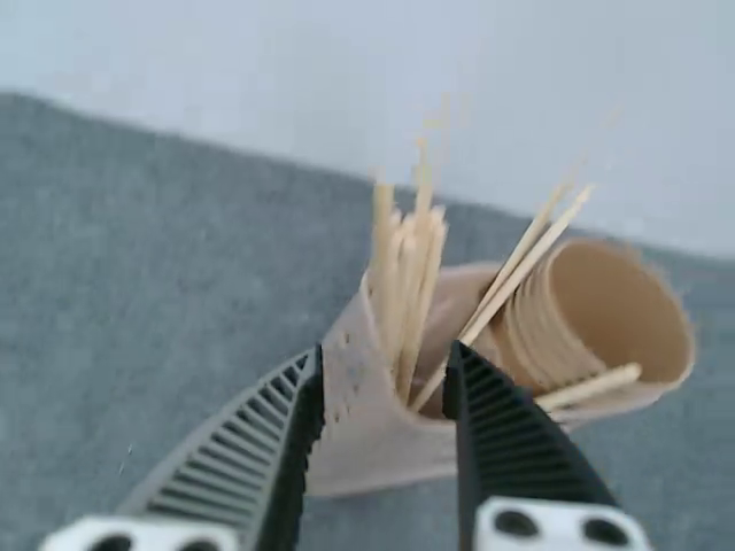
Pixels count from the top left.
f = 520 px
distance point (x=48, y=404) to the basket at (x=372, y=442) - 0.189 metres
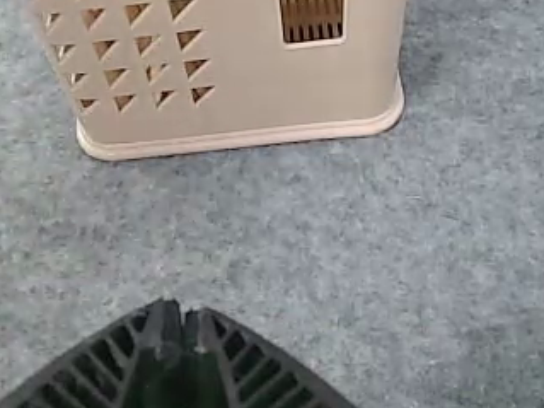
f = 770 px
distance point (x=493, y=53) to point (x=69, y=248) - 0.204 metres
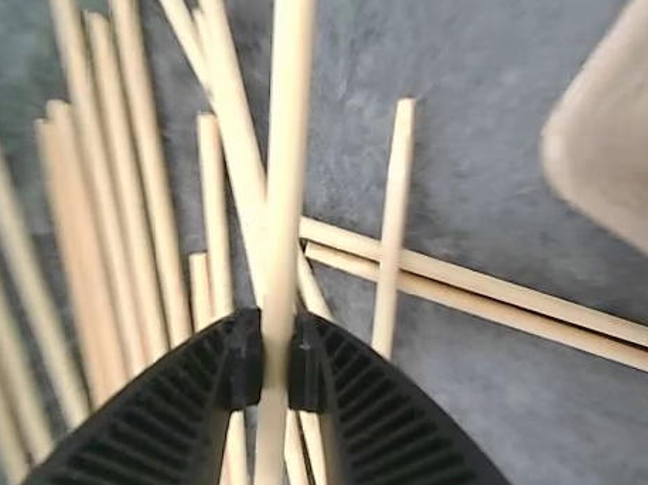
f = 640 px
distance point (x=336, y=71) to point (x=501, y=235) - 0.066 metres
